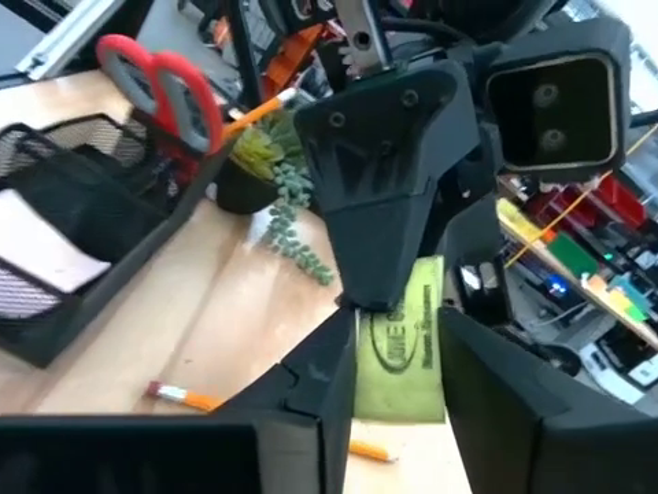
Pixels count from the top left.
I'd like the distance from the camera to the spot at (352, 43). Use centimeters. about 14.8 cm
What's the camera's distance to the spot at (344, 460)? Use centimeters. about 8.6 cm
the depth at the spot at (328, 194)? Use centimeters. about 13.8 cm
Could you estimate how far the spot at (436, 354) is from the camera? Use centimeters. about 9.9 cm
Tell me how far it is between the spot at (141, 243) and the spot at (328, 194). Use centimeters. about 17.1 cm
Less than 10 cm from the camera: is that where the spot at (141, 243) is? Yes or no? no
